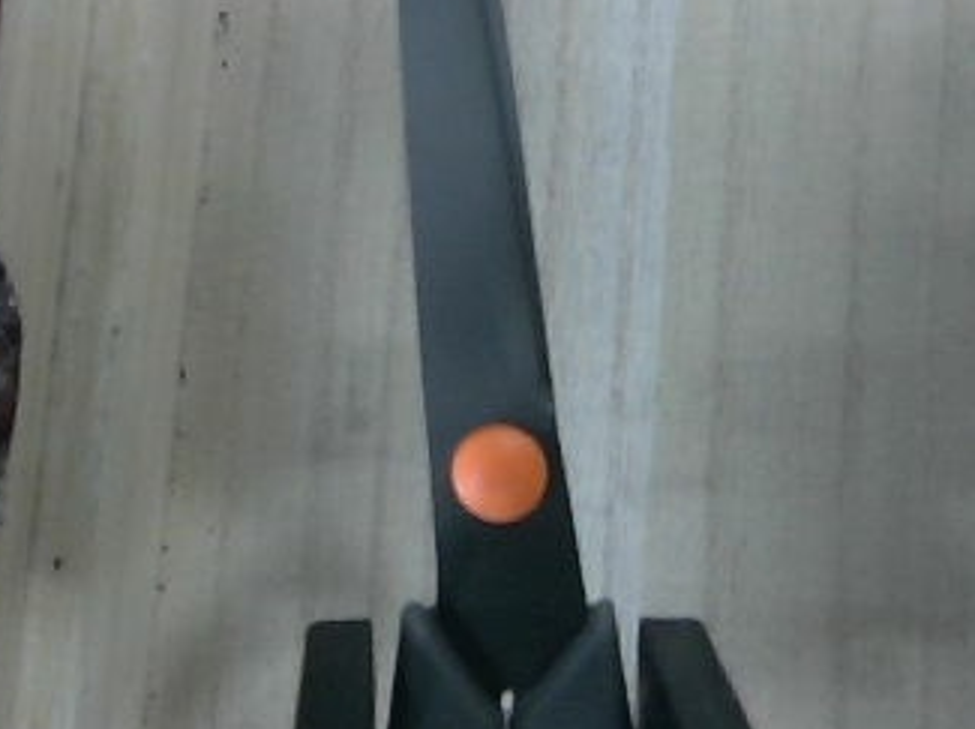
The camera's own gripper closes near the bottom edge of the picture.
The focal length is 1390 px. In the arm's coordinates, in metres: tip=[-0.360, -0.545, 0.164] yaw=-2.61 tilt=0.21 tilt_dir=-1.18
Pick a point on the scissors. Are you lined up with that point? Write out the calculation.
Scissors: pixel (463, 244)
Where the gripper would land: (502, 712)
Error right in the image ≈ -0.004 m
Error up in the image ≈ 0.053 m
Image right, in the arm's axes = (cos(yaw), sin(yaw)) = (cos(-2.61), sin(-2.61)) = (-0.862, -0.507)
Image up, in the arm's axes = (-sin(yaw), cos(yaw)) = (0.507, -0.862)
Move = error right × image right + error up × image up = -0.004 × (-0.862, -0.507) + 0.053 × (0.507, -0.862) = (0.030, -0.044) m
Goal = tip + move = (-0.360, -0.545) + (0.030, -0.044) = (-0.330, -0.589) m
Distance to move = √(0.030² + (-0.044)²) = 0.053 m
Lined up (within 0.02 m)? 0.053 ≥ 0.02, so no
